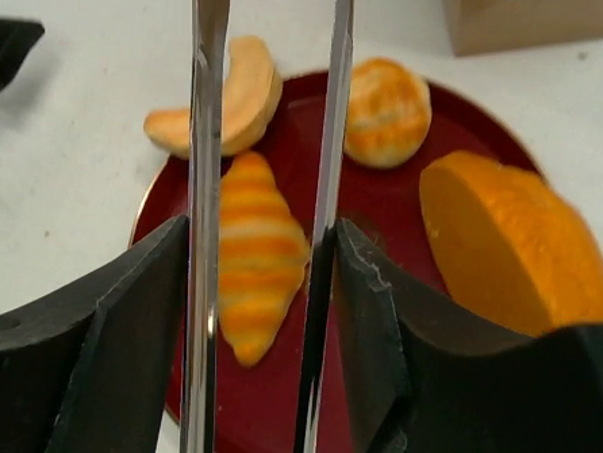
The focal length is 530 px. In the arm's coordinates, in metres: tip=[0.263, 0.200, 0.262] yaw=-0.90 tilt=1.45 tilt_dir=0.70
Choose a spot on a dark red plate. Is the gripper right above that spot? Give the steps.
Dark red plate: pixel (257, 400)
Spot straight below the gripper: (339, 386)
Offset right in the picture: about -0.055 m
Offset up in the picture: about -0.008 m
Picture right, in the arm's axes = (cos(yaw), sin(yaw)) = (cos(-0.90), sin(-0.90)) = (0.622, -0.783)
Picture up, in the arm's axes = (-sin(yaw), cos(yaw)) = (0.783, 0.622)
Move = offset right * picture right + offset up * picture up = -0.055 * (0.622, -0.783) + (-0.008) * (0.783, 0.622) = (-0.040, 0.038) m
Target = tip + move = (0.263, 0.200) + (-0.040, 0.038) = (0.223, 0.238) m
Length of the move = sqrt((-0.040)^2 + 0.038^2) = 0.055 m
Lined up (within 0.02 m)? 0.055 >= 0.02, so no
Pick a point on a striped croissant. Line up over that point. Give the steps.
Striped croissant: pixel (262, 240)
Spot straight below the gripper: (339, 386)
Offset right in the picture: about -0.041 m
Offset up in the picture: about 0.081 m
Picture right, in the arm's axes = (cos(yaw), sin(yaw)) = (cos(-0.90), sin(-0.90)) = (0.622, -0.783)
Picture up, in the arm's axes = (-sin(yaw), cos(yaw)) = (0.783, 0.622)
Move = offset right * picture right + offset up * picture up = -0.041 * (0.622, -0.783) + 0.081 * (0.783, 0.622) = (0.038, 0.082) m
Target = tip + move = (0.263, 0.200) + (0.038, 0.082) = (0.301, 0.282) m
Length of the move = sqrt(0.038^2 + 0.082^2) = 0.090 m
Lined up already (within 0.02 m)? 0.090 >= 0.02, so no
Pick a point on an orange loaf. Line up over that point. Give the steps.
Orange loaf: pixel (518, 256)
Spot straight below the gripper: (339, 386)
Offset right in the picture: about 0.102 m
Offset up in the picture: about 0.044 m
Picture right, in the arm's axes = (cos(yaw), sin(yaw)) = (cos(-0.90), sin(-0.90)) = (0.622, -0.783)
Picture up, in the arm's axes = (-sin(yaw), cos(yaw)) = (0.783, 0.622)
Move = offset right * picture right + offset up * picture up = 0.102 * (0.622, -0.783) + 0.044 * (0.783, 0.622) = (0.098, -0.052) m
Target = tip + move = (0.263, 0.200) + (0.098, -0.052) = (0.361, 0.148) m
Length of the move = sqrt(0.098^2 + (-0.052)^2) = 0.111 m
Lined up already (within 0.02 m)? 0.111 >= 0.02, so no
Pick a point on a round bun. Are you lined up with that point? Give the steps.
Round bun: pixel (388, 116)
Spot straight below the gripper: (339, 386)
Offset right in the picture: about 0.048 m
Offset up in the picture: about 0.166 m
Picture right, in the arm's axes = (cos(yaw), sin(yaw)) = (cos(-0.90), sin(-0.90)) = (0.622, -0.783)
Picture up, in the arm's axes = (-sin(yaw), cos(yaw)) = (0.783, 0.622)
Move = offset right * picture right + offset up * picture up = 0.048 * (0.622, -0.783) + 0.166 * (0.783, 0.622) = (0.160, 0.066) m
Target = tip + move = (0.263, 0.200) + (0.160, 0.066) = (0.423, 0.266) m
Length of the move = sqrt(0.160^2 + 0.066^2) = 0.173 m
Lined up (within 0.02 m)? 0.173 >= 0.02, so no
